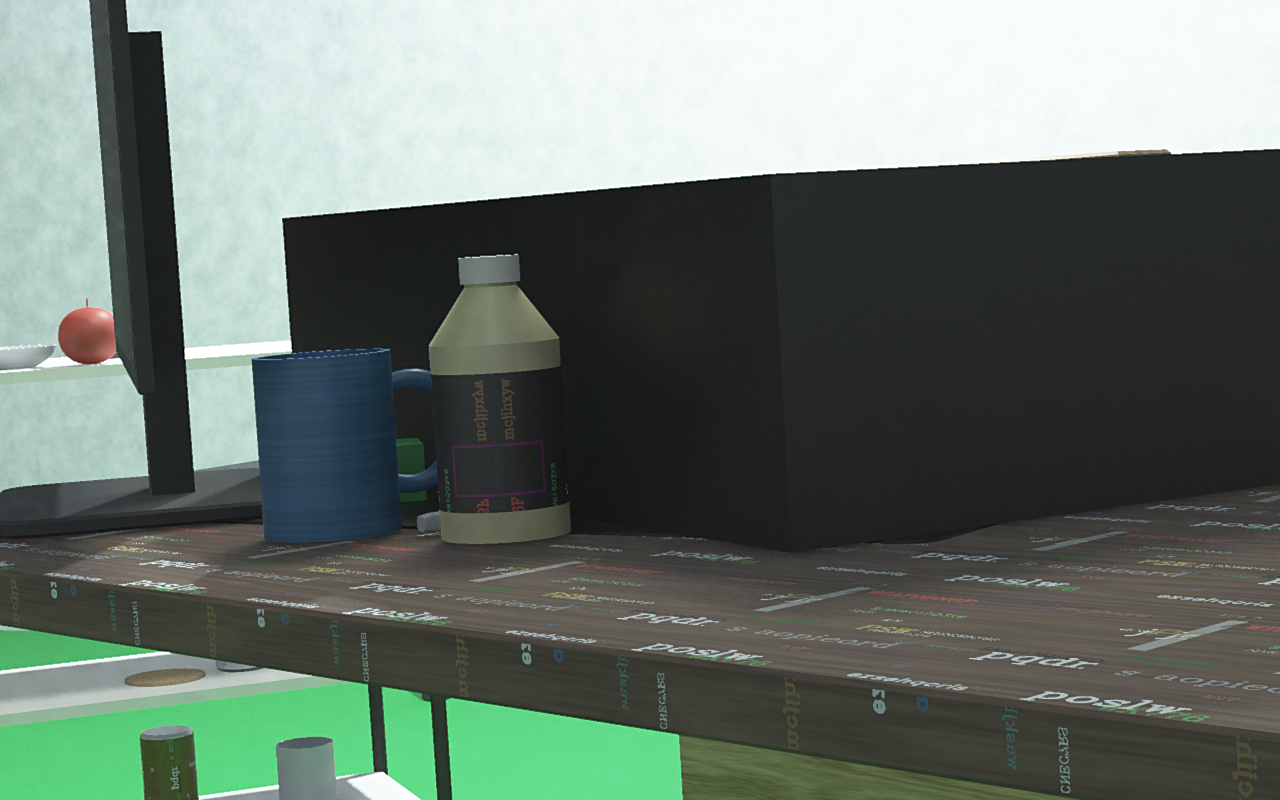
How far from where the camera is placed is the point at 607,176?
5.296m

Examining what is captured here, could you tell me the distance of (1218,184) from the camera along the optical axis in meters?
1.204

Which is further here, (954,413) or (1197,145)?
(1197,145)

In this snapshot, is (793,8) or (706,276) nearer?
(706,276)

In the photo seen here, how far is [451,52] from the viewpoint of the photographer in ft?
17.795

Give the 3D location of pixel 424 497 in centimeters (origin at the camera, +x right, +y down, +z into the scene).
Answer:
(-12.3, 5.6, 138.6)

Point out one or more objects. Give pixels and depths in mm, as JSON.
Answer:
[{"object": "mug", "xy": [331, 444], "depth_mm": 1229}]

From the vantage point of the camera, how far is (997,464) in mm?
1142

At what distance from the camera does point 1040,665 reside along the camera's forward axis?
796 mm

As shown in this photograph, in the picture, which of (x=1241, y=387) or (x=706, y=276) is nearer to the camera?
(x=706, y=276)

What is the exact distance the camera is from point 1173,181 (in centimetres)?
119.0

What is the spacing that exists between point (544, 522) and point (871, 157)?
3.935 meters

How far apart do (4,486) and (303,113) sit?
1.275 meters

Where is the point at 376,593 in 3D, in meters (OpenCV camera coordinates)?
(-0.114, 0.084, 1.050)

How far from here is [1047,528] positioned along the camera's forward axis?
44.48 inches

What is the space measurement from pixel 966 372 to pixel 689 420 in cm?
13.3

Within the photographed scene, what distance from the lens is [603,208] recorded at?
1.212m

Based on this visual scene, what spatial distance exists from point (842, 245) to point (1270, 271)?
0.856 feet
